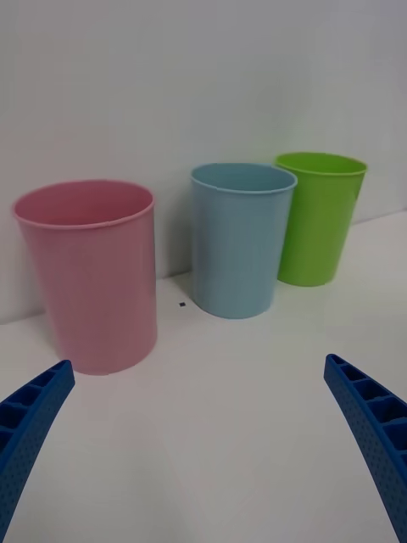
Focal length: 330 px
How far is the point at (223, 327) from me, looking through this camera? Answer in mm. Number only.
545
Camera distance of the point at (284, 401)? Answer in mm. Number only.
420
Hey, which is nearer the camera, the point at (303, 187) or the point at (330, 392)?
point at (330, 392)
